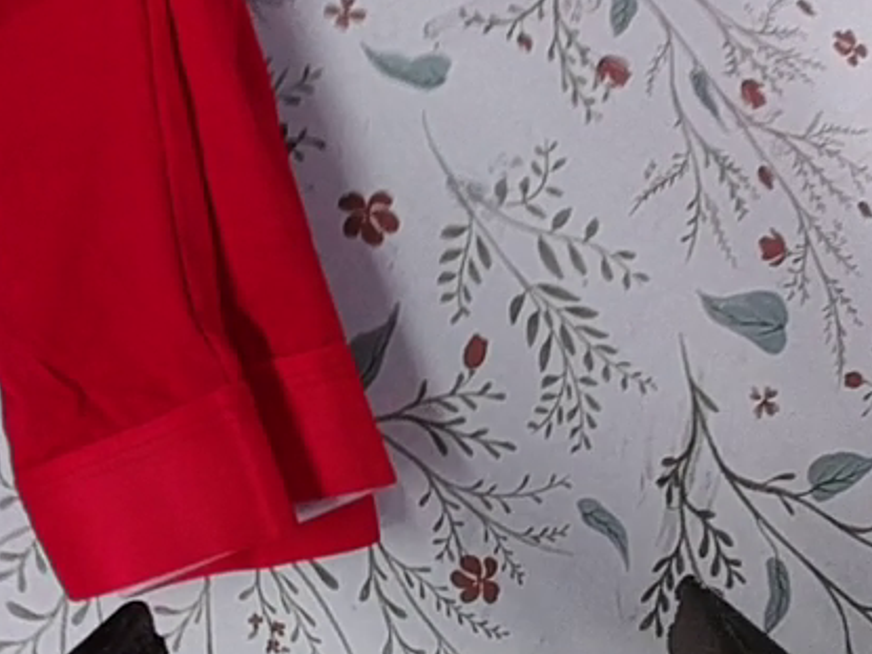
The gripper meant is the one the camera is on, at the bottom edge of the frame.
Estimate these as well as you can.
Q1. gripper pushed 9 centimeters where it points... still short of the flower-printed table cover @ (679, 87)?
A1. Yes

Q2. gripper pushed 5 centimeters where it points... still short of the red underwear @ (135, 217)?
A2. Yes

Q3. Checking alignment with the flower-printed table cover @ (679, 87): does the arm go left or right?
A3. Right

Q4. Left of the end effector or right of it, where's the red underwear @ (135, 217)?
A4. Left

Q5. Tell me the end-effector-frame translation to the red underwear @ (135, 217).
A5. Left 6.5 centimeters; up 3.1 centimeters; forward 8.8 centimeters

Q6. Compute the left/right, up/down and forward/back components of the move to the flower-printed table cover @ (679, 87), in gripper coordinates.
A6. Right 8.9 centimeters; up 4.9 centimeters; forward 16.3 centimeters

